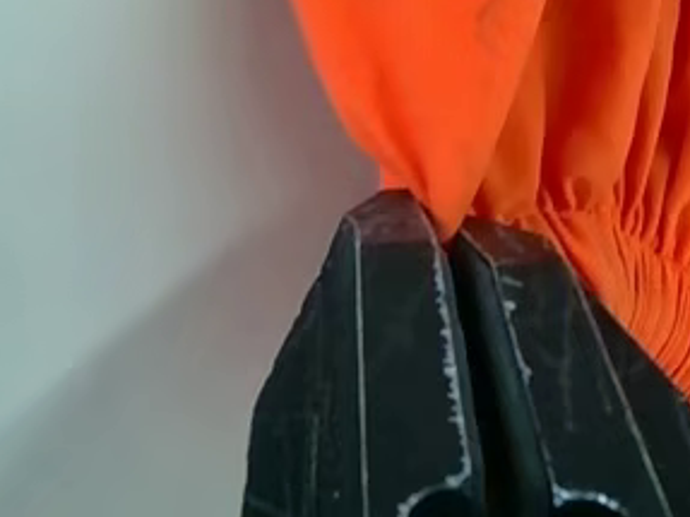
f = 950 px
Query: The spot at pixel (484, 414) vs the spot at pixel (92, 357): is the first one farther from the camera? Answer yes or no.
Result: No
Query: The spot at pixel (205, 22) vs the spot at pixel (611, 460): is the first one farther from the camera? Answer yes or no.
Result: Yes
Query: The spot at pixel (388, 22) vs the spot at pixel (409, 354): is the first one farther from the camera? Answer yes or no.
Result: Yes
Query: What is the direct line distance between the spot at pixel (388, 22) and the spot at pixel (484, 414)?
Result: roughly 1.6in
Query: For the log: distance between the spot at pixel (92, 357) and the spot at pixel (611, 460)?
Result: Best guess: 2.4in.
